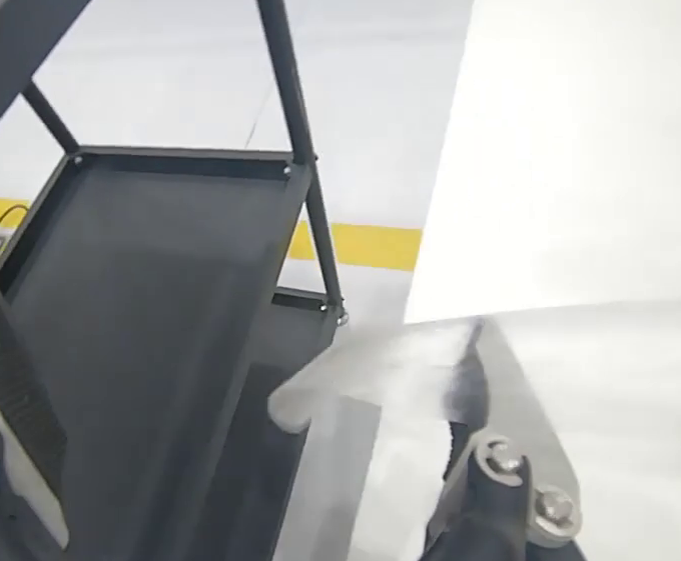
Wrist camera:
The distance of the black rack at column 148, row 271 from the point at column 194, row 408 is about 188 mm.
In the real scene, the point at column 348, row 56 and the point at column 646, row 293 are separated by 1331 mm, point to point.
Taking the point at column 475, row 555 as the reference, the point at column 524, row 273 is farther away by 136 mm.
The depth at the point at column 348, row 56 is 1370 mm.
The z-distance from the camera to the black rack at column 148, row 271 is 542 mm.
The point at column 646, row 293 is at a depth of 200 mm.
Of the point at column 194, row 408 and the point at column 342, row 115, the one sitting further away is the point at column 342, row 115.
From the viewpoint of this photo, the point at column 652, row 505 is 162 mm away.
